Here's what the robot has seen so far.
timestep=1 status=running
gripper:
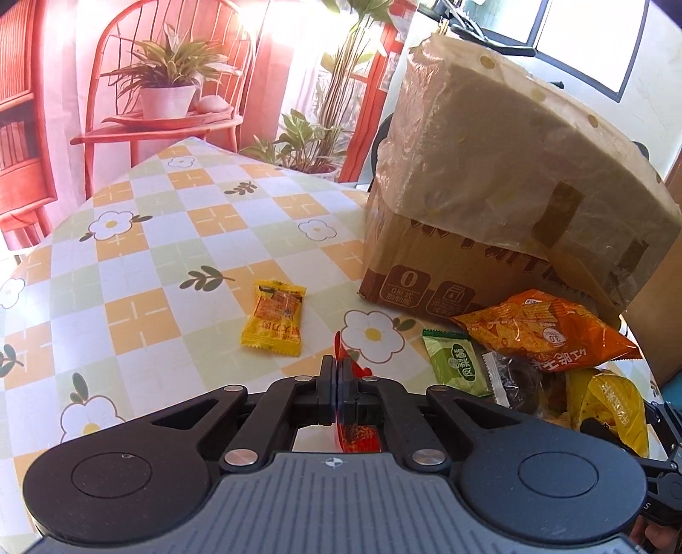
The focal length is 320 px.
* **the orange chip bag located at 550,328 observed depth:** 0.180 meters
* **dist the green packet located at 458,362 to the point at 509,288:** 0.080 meters
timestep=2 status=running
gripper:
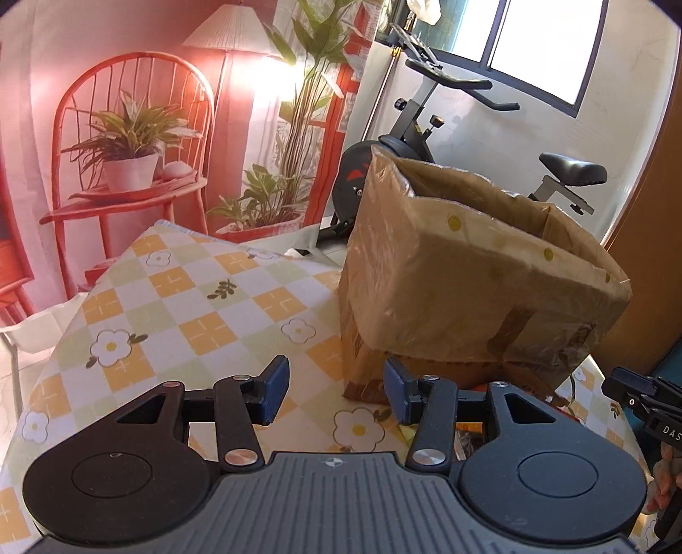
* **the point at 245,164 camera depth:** 0.843 meters
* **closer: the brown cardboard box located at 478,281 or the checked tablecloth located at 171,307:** The brown cardboard box
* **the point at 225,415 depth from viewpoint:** 0.077 meters
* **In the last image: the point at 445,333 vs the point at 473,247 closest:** The point at 473,247
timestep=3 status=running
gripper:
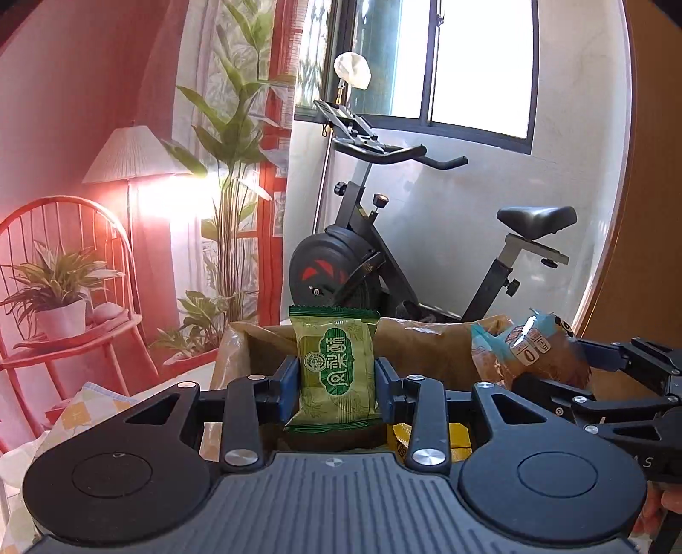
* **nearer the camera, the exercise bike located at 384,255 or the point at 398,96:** The exercise bike located at 384,255
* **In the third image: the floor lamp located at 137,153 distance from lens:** 0.571 meters
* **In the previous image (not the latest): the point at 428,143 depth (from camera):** 1.385 meters
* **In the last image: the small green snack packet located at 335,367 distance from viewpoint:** 0.138 meters
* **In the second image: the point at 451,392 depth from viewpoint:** 0.090 meters
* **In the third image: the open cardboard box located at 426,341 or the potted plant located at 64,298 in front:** The open cardboard box
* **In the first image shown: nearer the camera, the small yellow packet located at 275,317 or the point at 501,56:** The point at 501,56
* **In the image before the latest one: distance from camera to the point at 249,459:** 0.060 meters
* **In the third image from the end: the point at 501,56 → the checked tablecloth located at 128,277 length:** 0.341 meters
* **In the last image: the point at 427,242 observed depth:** 1.295 meters
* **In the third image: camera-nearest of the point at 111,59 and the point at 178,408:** The point at 178,408
